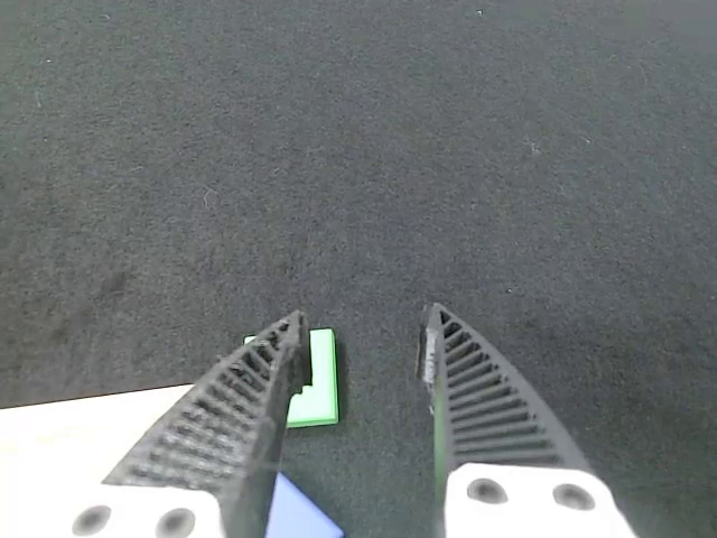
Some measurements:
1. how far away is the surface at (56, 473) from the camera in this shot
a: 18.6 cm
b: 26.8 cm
a: 18.6 cm
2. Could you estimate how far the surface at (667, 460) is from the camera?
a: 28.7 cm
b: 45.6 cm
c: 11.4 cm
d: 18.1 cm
d: 18.1 cm
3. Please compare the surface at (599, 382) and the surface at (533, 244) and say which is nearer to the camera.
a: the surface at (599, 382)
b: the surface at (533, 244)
a: the surface at (599, 382)
